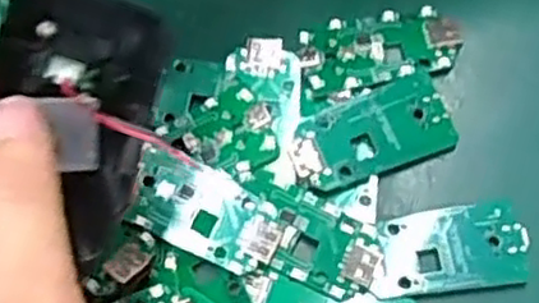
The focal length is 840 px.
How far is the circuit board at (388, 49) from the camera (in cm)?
33.4
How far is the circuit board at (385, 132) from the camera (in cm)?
31.9
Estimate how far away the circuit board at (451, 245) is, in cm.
30.7
